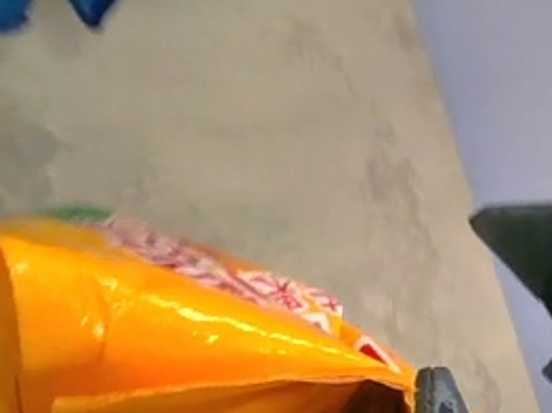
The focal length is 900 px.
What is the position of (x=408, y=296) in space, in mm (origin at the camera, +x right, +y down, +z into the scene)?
(112, 76, 751)

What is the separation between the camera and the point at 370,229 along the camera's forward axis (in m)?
0.74

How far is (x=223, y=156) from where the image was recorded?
2.071 feet

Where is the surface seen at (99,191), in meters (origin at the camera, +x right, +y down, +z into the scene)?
(-0.096, -0.008, 0.542)

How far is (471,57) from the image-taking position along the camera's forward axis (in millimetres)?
927

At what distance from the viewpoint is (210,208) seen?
0.60 meters

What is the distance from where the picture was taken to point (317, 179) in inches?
27.78

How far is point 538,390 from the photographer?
87.5cm

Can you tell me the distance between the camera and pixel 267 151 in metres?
0.67

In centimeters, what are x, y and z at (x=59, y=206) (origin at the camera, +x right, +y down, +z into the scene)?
(-11.2, 0.1, 51.7)

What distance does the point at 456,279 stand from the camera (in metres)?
0.82

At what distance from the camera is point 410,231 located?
2.588 ft

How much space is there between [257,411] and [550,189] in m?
0.81
